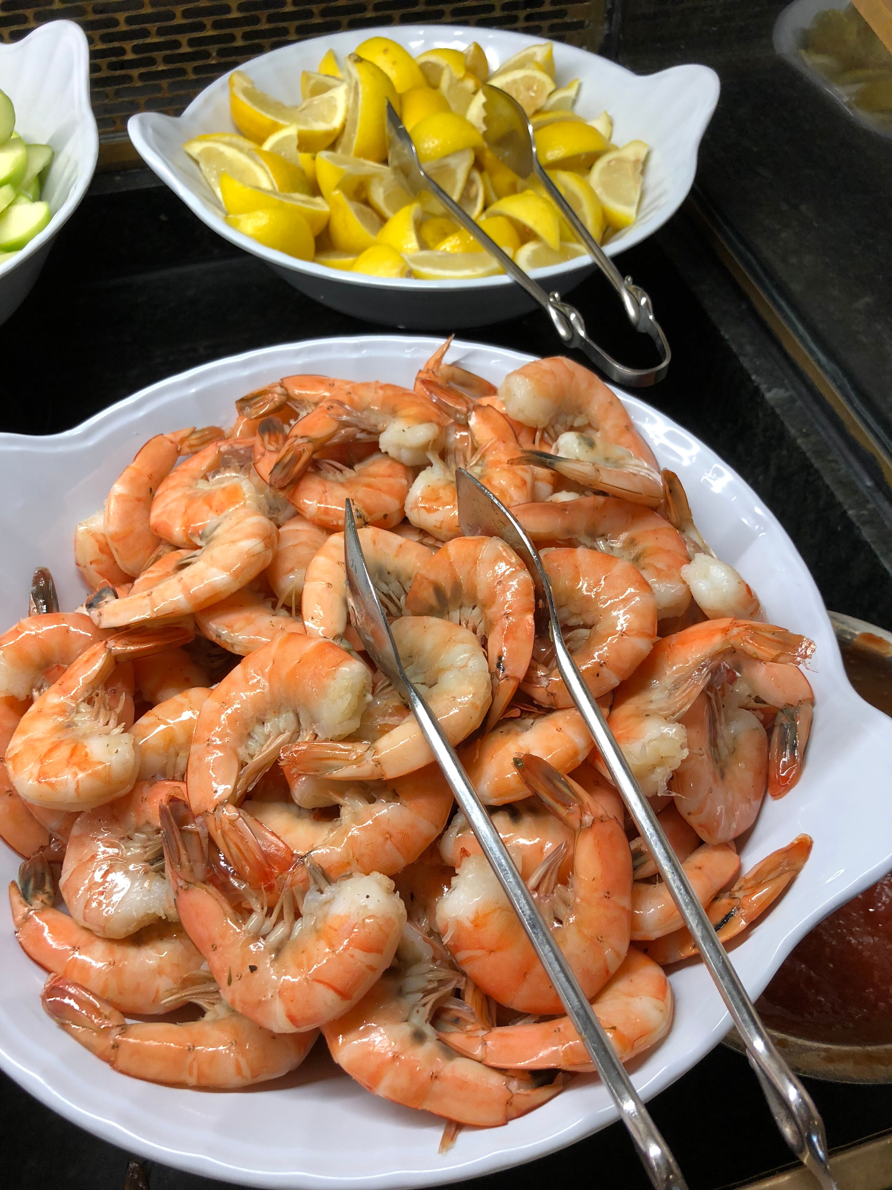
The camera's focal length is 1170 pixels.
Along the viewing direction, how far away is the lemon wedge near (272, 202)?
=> Its depth is about 612 millimeters.
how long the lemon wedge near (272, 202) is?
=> Probably 58 millimeters.
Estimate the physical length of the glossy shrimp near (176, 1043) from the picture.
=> 88 millimeters.
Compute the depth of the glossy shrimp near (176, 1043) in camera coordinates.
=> Somewhere near 398 millimeters.
